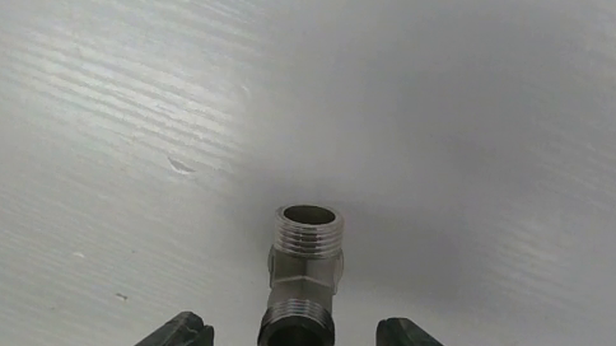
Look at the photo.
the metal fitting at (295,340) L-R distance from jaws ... Right by 1 mm
